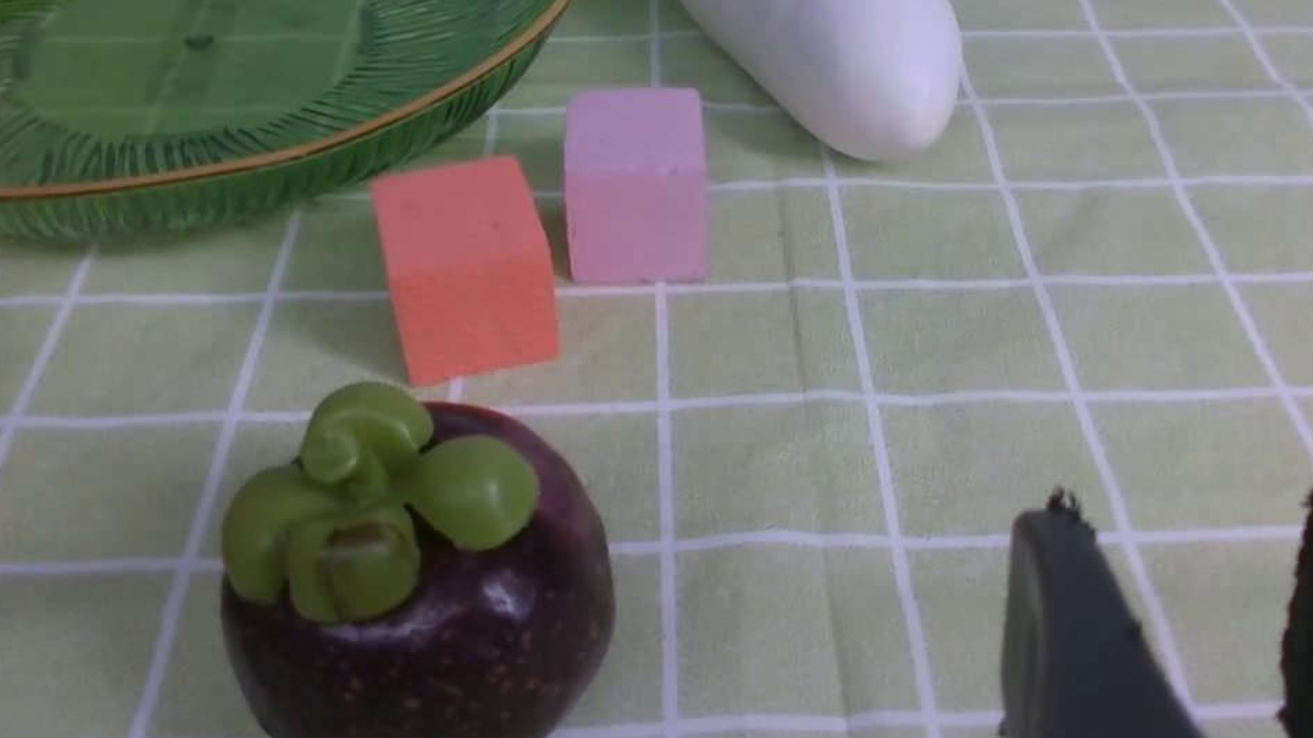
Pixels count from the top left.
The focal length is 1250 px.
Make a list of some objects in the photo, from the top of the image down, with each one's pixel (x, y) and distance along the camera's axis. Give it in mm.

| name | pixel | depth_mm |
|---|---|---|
| pink cube | [637, 179] | 293 |
| red cube | [466, 248] | 272 |

